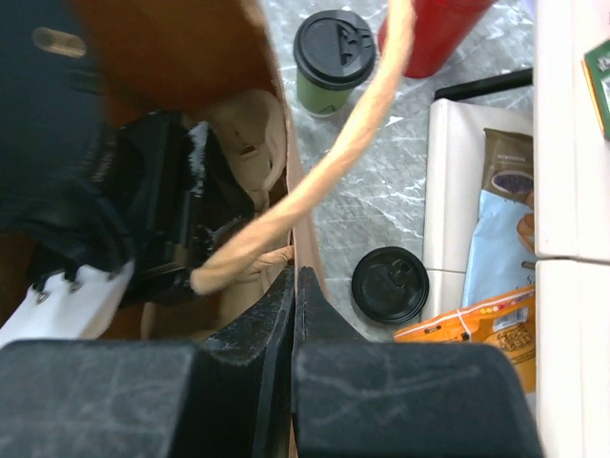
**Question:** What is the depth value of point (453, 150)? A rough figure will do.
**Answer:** about 49 cm

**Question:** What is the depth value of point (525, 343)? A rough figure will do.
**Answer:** about 41 cm

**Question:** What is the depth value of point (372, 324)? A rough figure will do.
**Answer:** about 47 cm

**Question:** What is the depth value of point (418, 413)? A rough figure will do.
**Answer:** about 3 cm

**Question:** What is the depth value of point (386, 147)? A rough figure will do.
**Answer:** about 51 cm

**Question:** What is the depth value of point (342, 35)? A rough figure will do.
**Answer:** about 40 cm

